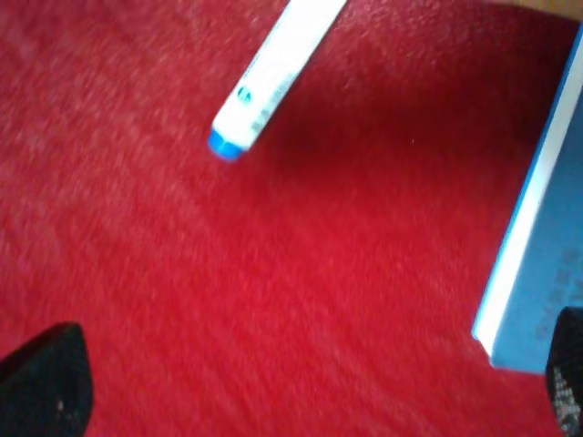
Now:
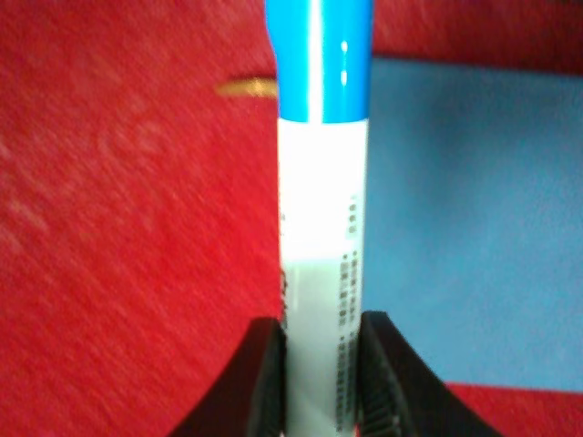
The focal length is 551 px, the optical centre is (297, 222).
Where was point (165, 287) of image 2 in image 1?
[353, 257]
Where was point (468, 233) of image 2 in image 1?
out of view
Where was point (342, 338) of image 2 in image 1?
moved
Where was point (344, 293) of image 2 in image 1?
moved
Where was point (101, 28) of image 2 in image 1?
out of view
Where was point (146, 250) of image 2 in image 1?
[341, 210]
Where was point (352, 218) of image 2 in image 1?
moved
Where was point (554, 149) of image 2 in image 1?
out of view
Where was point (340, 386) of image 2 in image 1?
on the gripper
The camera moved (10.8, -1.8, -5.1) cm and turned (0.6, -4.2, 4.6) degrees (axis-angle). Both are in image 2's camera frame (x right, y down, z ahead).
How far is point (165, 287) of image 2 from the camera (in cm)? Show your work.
Match in image 1: (353, 257)
Lens distortion: small
Corrected for the turn = (353, 257) rotated by (-0.6, 4.2, -4.6) degrees = (397, 257)
Parallax in x = 397 - 165 = 232 px
Pixels from centre = 397 - 297 = 100 px
Depth = (focal length * move right - pixels from centre * move ahead) / parallax = (551 * 10.8 - 100 * (-5.1)) / 232 = (5950.8 - (-510)) / 232 = 6460.8 / 232 = 27.8 cm
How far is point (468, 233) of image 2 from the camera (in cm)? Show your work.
Match in image 1: out of view, so can't triangulate
Depth by eye: about 25.3 cm
